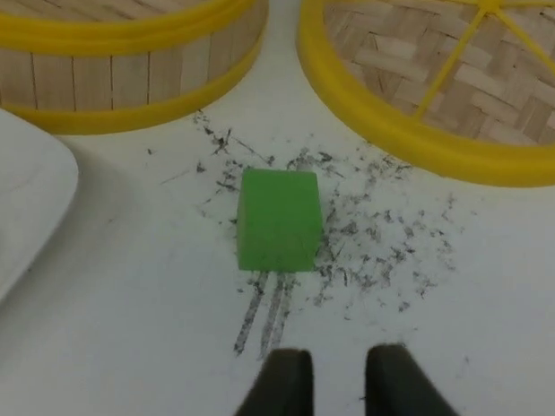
Tell me the distance from the viewpoint to point column 4, row 49. Measure in m. Just the number.
Answer:
0.387
Tell me the distance from the viewpoint to point column 415, row 23. Measure in m. Just the number.
Answer:
0.473
Tell me the distance from the viewpoint to point column 552, row 266. Measure in m. Just the number.
Answer:
0.405
Tell me the distance from the viewpoint to point column 446, row 120. Measure in m. Just the number.
Answer:
0.437
Tell me the distance from the viewpoint to point column 358, row 159. Measure in m. Just the number.
Answer:
0.439
Tell me the distance from the viewpoint to point column 117, row 278. Measure in m. Just the number.
Answer:
0.368
